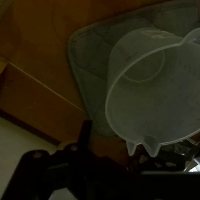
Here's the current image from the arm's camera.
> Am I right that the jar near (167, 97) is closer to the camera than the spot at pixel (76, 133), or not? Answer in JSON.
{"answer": true}
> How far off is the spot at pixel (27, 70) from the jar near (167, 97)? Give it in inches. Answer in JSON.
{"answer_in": 8.6}
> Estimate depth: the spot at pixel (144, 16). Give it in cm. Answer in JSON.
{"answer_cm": 28.7}
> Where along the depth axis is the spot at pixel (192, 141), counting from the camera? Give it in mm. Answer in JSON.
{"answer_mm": 415}
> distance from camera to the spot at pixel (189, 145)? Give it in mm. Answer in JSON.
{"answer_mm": 391}
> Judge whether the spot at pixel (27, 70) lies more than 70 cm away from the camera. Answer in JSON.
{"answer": false}
